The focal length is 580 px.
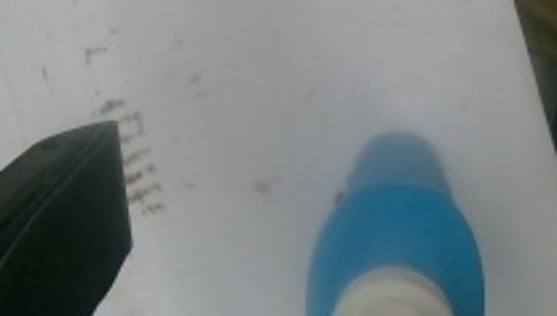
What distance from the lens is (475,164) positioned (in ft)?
1.045

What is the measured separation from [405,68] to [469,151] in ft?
0.192

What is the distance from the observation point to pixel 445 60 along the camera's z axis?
31.4 centimetres

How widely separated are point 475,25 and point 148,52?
0.190 metres

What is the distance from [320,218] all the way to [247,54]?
103 mm

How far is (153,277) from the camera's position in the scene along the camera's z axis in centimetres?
36.6

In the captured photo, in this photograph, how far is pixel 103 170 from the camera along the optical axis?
0.301 feet

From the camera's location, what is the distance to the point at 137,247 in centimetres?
36.6

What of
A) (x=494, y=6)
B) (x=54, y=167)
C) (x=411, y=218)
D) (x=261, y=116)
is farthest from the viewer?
(x=261, y=116)

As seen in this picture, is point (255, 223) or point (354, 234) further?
point (255, 223)

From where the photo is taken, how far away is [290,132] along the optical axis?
33.7cm

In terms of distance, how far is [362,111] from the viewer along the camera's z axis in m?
0.327

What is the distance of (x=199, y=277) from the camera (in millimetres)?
360

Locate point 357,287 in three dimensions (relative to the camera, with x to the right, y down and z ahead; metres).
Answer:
(0.020, 0.033, 0.149)

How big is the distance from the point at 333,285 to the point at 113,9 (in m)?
0.250

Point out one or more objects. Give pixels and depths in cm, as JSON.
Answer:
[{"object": "bottle", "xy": [397, 279], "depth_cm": 14.7}]

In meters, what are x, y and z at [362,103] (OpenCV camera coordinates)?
(0.048, -0.031, 0.327)

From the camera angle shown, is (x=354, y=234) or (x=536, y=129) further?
(x=536, y=129)
